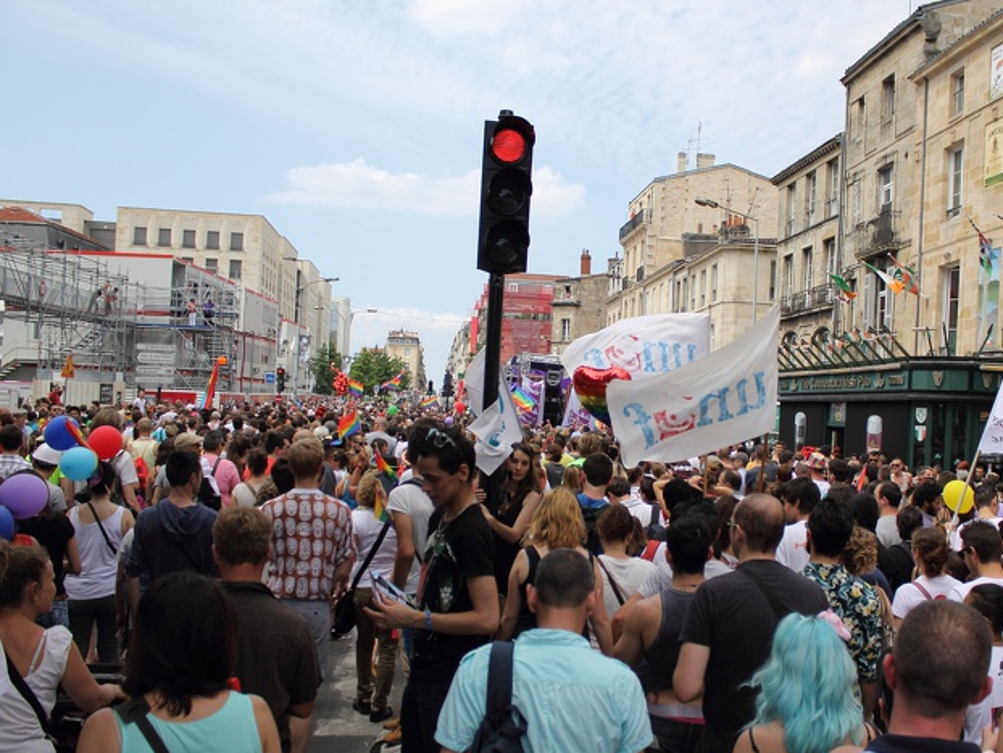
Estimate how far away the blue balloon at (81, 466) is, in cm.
683.6
